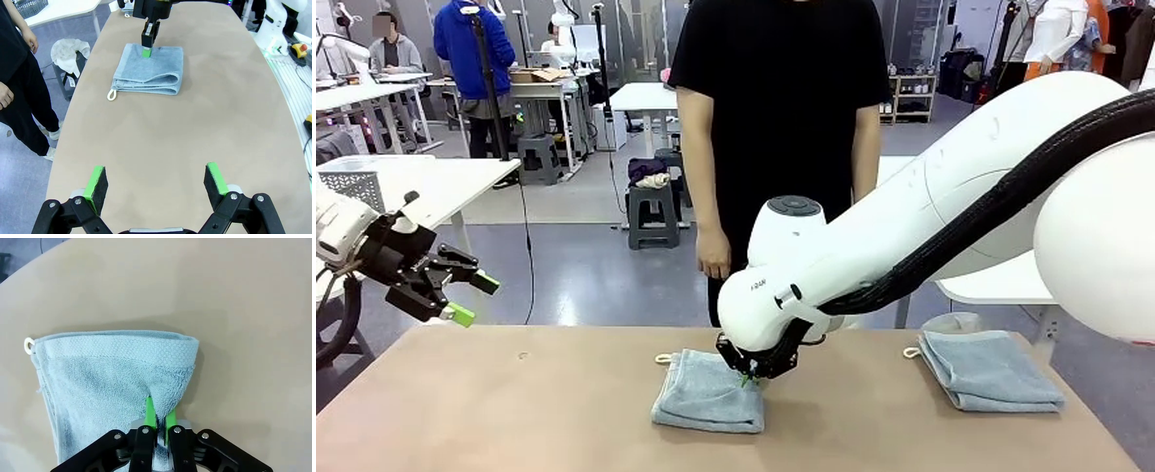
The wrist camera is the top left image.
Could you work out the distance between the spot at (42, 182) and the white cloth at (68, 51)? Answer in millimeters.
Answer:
1068 millimeters
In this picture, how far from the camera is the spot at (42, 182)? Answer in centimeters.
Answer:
115 centimeters
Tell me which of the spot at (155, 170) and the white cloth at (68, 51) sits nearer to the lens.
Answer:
The spot at (155, 170)
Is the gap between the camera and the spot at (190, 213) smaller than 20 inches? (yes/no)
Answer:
Yes
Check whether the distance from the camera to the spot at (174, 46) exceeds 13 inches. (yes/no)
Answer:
Yes
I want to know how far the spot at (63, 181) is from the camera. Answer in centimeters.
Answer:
32 centimeters
